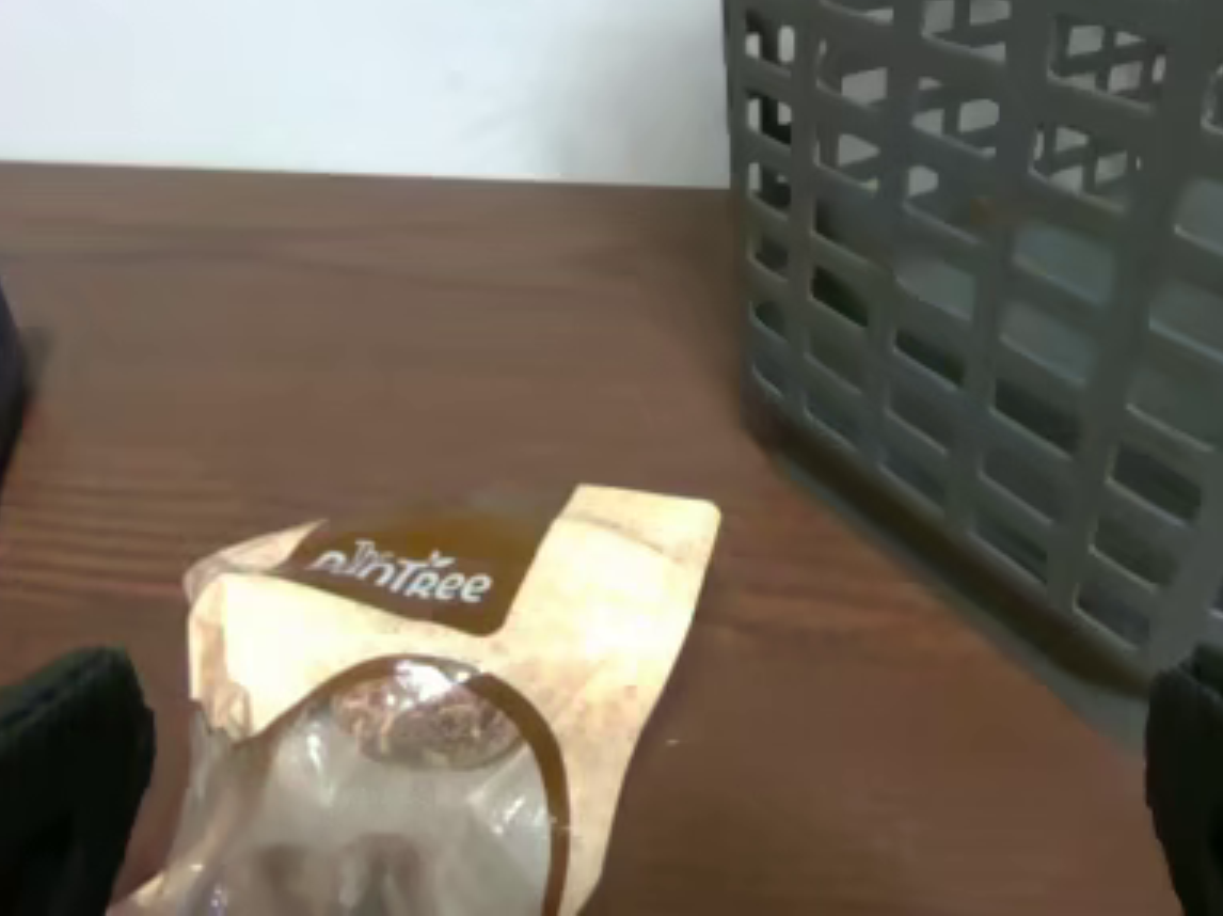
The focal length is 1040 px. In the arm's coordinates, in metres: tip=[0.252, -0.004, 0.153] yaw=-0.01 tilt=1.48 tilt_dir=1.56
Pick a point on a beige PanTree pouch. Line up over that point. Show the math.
Beige PanTree pouch: at (433, 645)
Spot straight below the gripper: below the image
Error right in the image ≈ -0.047 m
Error up in the image ≈ 0.118 m
Image right, in the arm's axes = (cos(yaw), sin(yaw)) = (cos(-0.01), sin(-0.01)) = (1.000, -0.010)
Image up, in the arm's axes = (-sin(yaw), cos(yaw)) = (0.010, 1.000)
Move = error right · image right + error up · image up = -0.047 · (1.000, -0.010) + 0.118 · (0.010, 1.000) = (-0.046, 0.118) m
Goal = tip + move = (0.252, -0.004) + (-0.046, 0.118) = (0.206, 0.114) m
Length of the move = √((-0.046)² + 0.118²) = 0.127 m
Lined up already (within 0.02 m)? 0.127 ≥ 0.02, so no
